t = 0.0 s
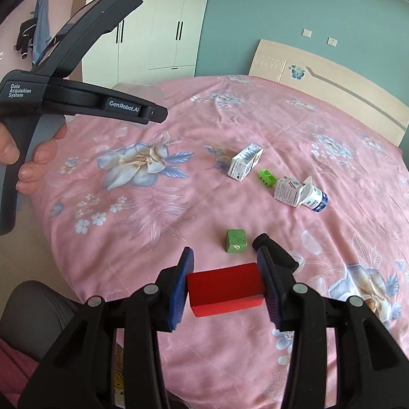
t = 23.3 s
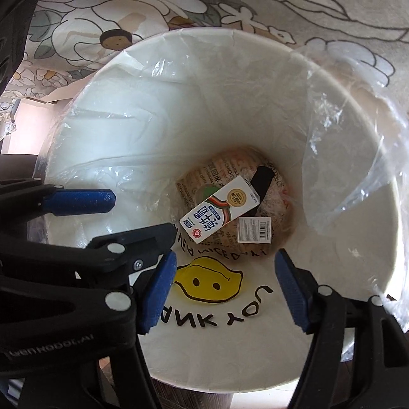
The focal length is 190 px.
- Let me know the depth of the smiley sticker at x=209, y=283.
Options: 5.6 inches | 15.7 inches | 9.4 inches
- 9.4 inches
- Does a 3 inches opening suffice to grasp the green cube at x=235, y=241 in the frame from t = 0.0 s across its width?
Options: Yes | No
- Yes
